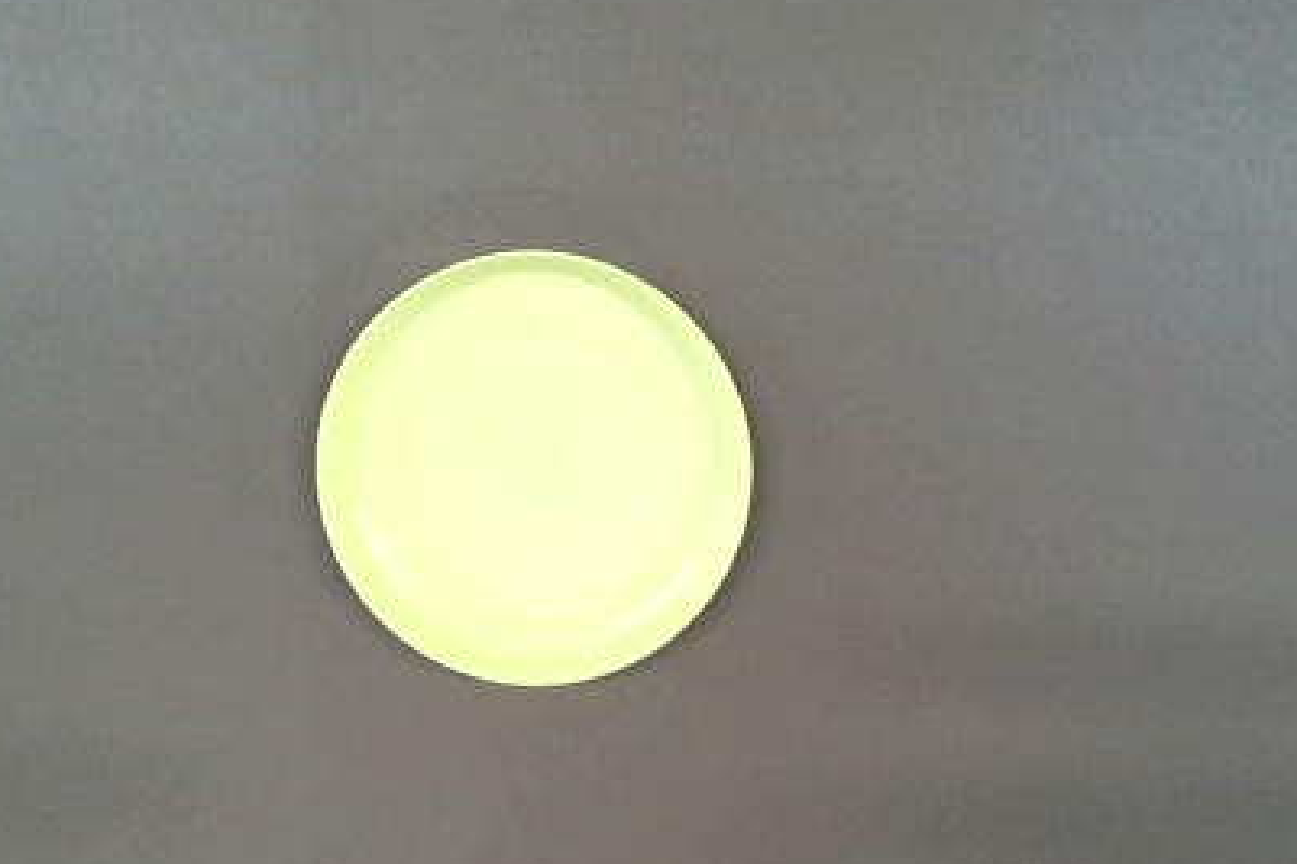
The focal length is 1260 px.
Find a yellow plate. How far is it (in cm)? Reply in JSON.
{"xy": [532, 467], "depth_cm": 54.6}
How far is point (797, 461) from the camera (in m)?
0.547
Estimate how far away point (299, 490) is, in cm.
55.5
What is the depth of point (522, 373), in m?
0.536
